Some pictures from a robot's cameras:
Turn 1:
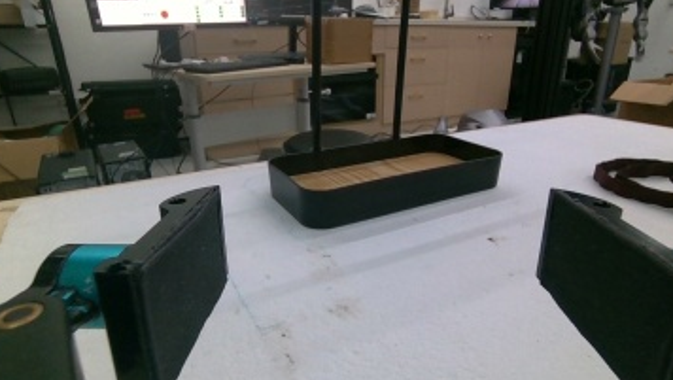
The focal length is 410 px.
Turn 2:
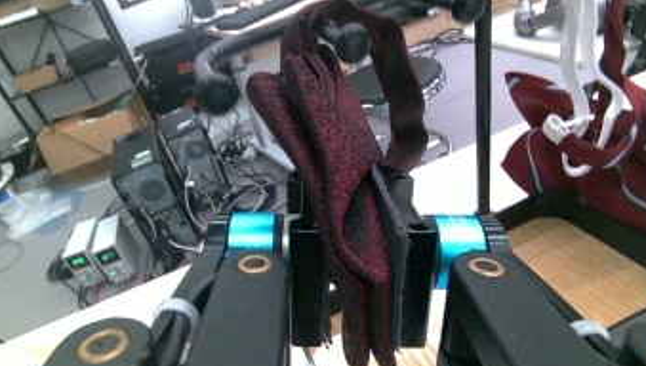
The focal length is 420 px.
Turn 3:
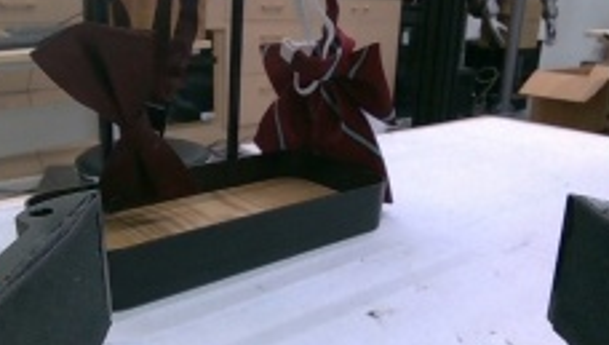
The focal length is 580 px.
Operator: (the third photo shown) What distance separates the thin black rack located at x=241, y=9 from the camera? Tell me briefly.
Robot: That's 0.4 metres.
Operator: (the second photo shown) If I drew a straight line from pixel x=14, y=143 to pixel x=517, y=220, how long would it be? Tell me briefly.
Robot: That's roughly 3.0 metres.
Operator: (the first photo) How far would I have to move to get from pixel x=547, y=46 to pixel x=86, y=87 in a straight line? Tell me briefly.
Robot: About 2.4 metres apart.
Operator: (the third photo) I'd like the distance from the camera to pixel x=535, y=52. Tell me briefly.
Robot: 4.0 metres from the camera.
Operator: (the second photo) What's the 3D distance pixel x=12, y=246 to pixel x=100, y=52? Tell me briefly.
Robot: I get 1.2 metres.
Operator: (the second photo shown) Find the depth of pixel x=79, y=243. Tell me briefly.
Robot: Roughly 1.4 metres.
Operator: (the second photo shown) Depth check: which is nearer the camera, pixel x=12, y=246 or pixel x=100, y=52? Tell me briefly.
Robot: Pretty sure it's pixel x=12, y=246.
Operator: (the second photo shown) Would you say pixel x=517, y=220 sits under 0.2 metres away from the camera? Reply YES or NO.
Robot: NO
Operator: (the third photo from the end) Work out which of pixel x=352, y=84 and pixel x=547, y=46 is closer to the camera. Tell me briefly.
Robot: That would be pixel x=547, y=46.
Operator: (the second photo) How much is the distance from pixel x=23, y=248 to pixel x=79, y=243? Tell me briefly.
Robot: Straight line: 0.6 metres.
